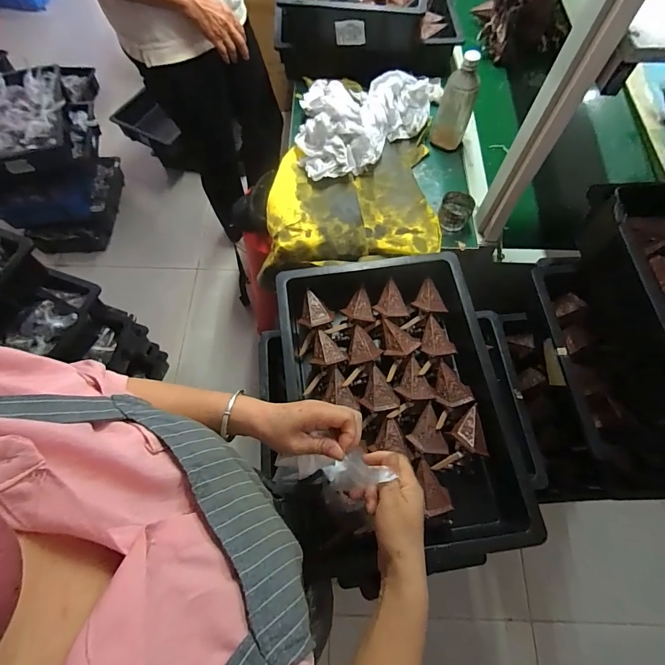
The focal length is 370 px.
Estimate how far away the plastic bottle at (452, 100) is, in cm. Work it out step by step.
Endpoints: (477, 50), (440, 149)
Real size ≈ 22.7 cm
Apparent size = √((477 - 440)² + (149 - 50)²) = 106 px
Distance from the camera = focal length × real size / apparent size = 370 × 22.7 / 106 = 79.2 cm
